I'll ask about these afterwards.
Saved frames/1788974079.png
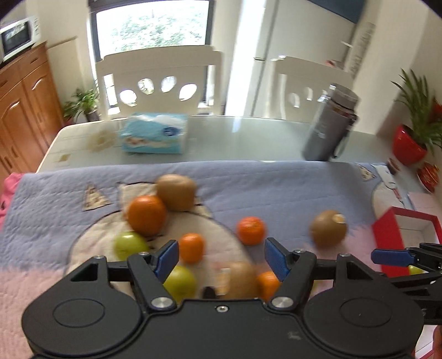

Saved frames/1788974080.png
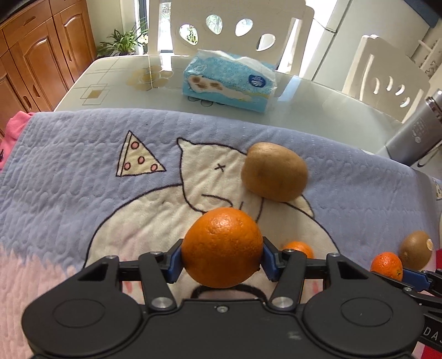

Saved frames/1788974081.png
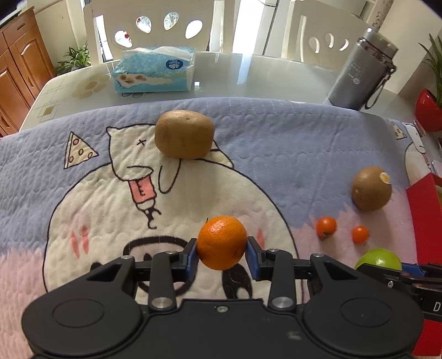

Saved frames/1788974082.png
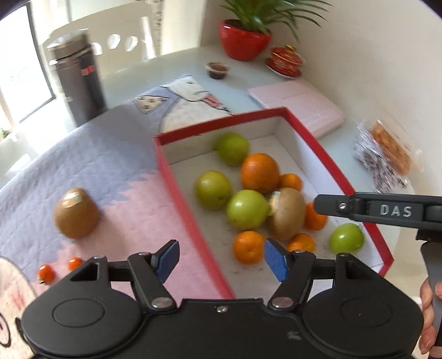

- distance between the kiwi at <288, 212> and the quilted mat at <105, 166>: 26.5cm
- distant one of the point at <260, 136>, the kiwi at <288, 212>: The point at <260, 136>
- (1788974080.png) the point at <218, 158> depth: 21.9cm
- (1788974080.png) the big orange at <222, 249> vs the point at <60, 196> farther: The point at <60, 196>
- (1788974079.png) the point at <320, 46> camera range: 76.4cm
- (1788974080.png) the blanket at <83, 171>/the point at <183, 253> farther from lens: The blanket at <83, 171>
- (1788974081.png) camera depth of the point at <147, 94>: 30.5cm
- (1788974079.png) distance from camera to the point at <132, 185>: 32.2cm
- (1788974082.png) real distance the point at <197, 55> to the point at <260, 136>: 38.1cm
